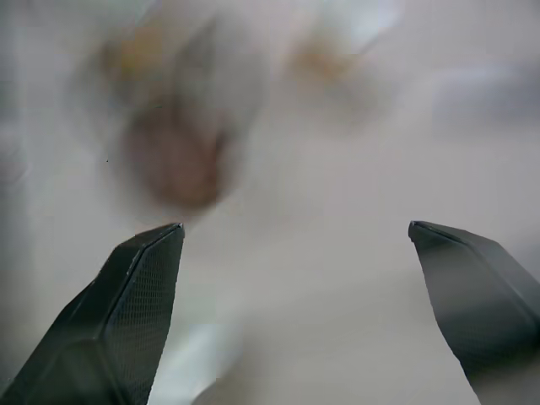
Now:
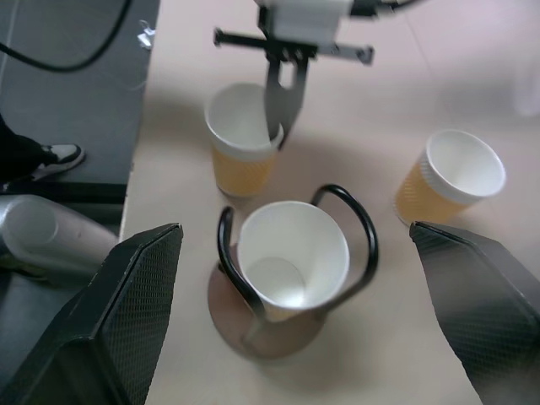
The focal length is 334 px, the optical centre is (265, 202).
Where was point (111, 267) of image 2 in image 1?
on the gripper
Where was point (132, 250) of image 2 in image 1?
on the gripper
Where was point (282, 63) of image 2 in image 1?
out of view
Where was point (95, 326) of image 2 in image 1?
on the gripper
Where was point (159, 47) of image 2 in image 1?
out of view
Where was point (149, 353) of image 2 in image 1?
on the gripper
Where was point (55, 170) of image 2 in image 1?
out of view
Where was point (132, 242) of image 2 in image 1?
on the gripper
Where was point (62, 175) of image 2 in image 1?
out of view
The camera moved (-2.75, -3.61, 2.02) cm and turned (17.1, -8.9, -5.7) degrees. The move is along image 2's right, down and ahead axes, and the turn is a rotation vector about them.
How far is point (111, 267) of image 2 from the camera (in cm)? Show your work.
Same point in image 1: it moves with the camera, so can't triangulate
Depth: about 7.0 cm
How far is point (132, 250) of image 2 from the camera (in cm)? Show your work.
Same point in image 1: it moves with the camera, so can't triangulate
Depth: about 7.5 cm
